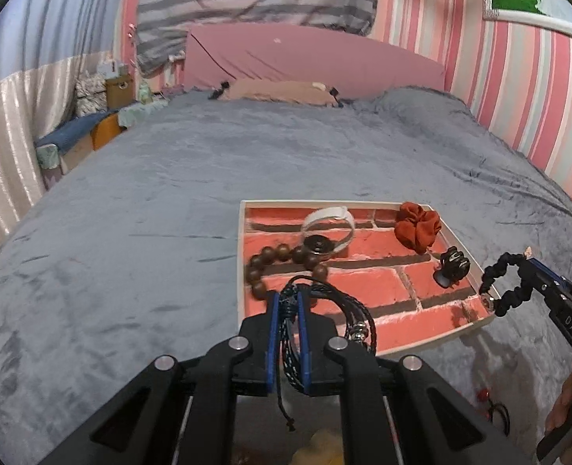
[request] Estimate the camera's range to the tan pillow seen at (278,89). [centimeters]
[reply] 131.2 centimeters.
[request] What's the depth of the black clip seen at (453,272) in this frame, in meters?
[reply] 0.273 meters.
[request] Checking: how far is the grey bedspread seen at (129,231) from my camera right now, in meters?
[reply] 0.311 meters.
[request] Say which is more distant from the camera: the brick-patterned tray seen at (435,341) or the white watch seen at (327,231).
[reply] The white watch.
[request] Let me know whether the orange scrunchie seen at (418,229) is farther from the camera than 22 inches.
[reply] No.
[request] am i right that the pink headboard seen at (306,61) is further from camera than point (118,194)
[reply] Yes.
